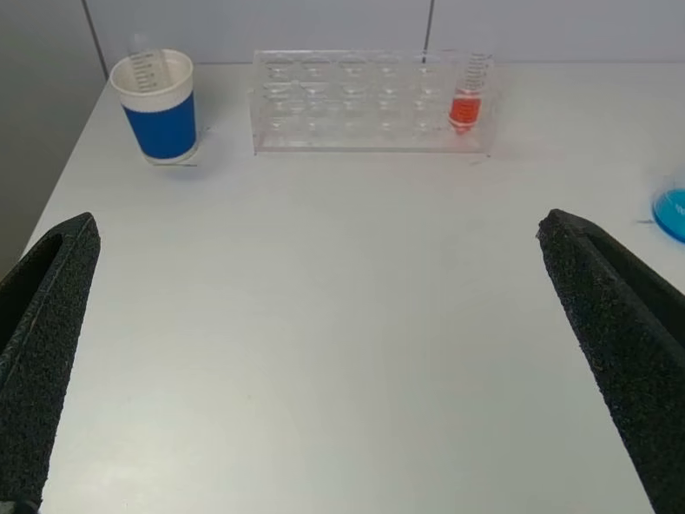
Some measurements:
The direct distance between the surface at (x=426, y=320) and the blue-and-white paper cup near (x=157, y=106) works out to 310 millimeters.
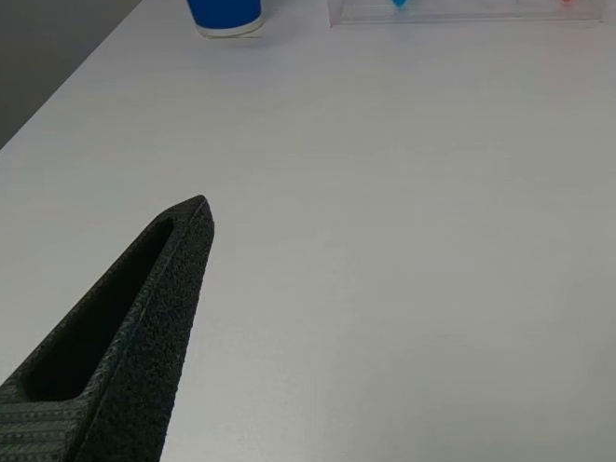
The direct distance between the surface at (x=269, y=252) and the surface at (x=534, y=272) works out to 134 millimeters.
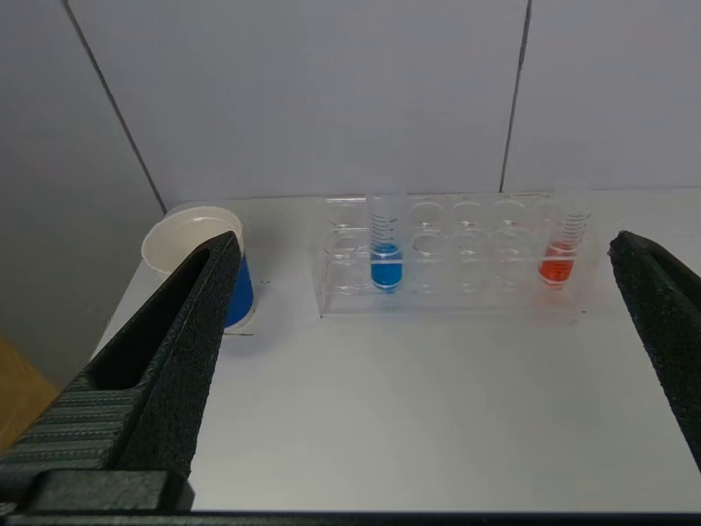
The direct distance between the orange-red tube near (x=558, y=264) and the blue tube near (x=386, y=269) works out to 148 millimeters.
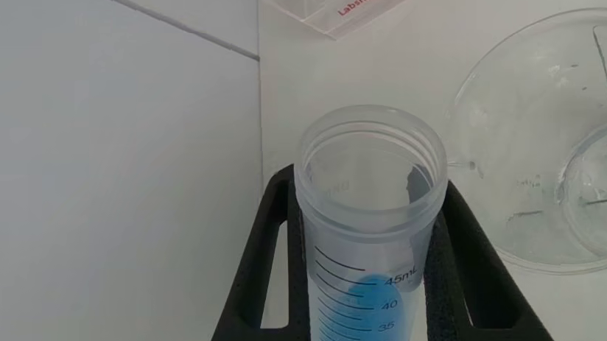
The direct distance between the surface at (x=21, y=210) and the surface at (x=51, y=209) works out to 16 millimeters.
